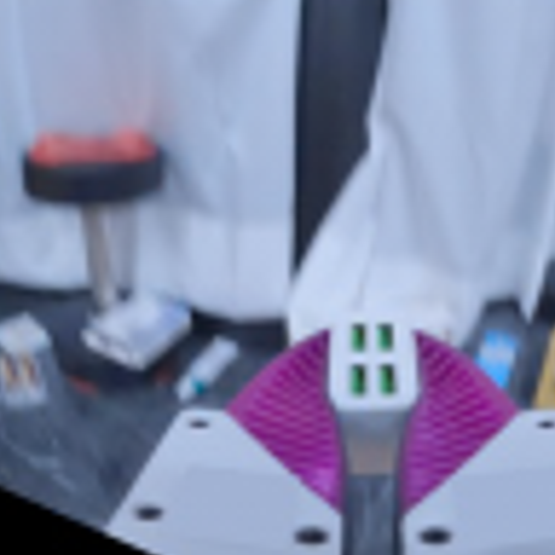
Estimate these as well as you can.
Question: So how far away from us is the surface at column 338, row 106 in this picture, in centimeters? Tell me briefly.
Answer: The depth of the surface at column 338, row 106 is 51.2 cm.

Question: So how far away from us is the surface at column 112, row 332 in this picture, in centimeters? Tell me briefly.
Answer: The depth of the surface at column 112, row 332 is 53.7 cm.

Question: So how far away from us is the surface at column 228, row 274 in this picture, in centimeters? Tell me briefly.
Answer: The depth of the surface at column 228, row 274 is 58.9 cm.

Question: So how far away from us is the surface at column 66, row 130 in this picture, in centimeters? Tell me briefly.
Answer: The depth of the surface at column 66, row 130 is 55.2 cm.

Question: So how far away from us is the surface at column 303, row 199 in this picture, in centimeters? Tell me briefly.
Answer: The depth of the surface at column 303, row 199 is 56.1 cm.

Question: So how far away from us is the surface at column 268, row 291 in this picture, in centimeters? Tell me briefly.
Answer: The depth of the surface at column 268, row 291 is 58.7 cm.

